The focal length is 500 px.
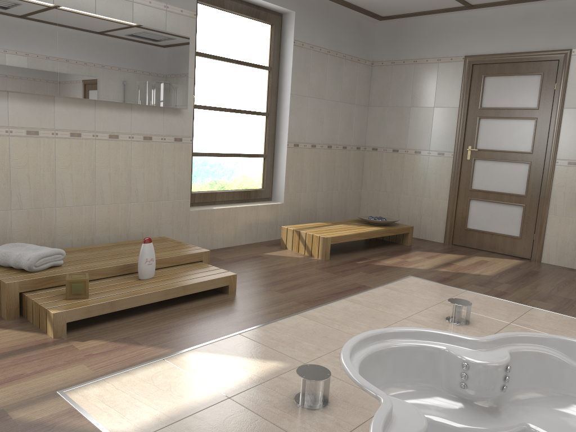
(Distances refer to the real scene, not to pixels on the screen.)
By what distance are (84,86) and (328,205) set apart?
3.30 metres

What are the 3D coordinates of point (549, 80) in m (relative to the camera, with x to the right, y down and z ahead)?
(2.63, -1.36, 5.01)

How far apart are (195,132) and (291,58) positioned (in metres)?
1.38

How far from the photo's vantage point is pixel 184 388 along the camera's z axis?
219cm

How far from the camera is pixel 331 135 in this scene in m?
5.95

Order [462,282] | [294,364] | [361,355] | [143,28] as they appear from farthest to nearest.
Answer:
1. [462,282]
2. [143,28]
3. [361,355]
4. [294,364]

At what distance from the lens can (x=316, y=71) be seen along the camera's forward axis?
557 cm

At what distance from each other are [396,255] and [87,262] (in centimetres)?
302

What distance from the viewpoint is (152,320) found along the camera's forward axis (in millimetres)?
2936

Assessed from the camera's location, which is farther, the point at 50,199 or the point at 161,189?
the point at 161,189

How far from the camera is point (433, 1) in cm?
517

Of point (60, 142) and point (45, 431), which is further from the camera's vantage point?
point (60, 142)

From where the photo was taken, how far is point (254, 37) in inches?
200

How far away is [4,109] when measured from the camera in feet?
10.9

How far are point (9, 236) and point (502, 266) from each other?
4277 millimetres

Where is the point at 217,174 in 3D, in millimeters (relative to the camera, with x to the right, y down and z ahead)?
(-705, -419, 4984)

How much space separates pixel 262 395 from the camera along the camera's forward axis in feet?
7.11

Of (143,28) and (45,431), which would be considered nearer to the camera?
(45,431)

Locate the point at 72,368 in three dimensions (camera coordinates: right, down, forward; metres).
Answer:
(-0.99, 0.70, 2.30)

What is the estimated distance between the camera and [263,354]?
2.58 metres

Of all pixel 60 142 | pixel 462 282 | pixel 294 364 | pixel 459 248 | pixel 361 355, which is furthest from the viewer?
pixel 459 248

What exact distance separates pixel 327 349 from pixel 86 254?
186cm

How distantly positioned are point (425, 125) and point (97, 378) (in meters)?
4.80
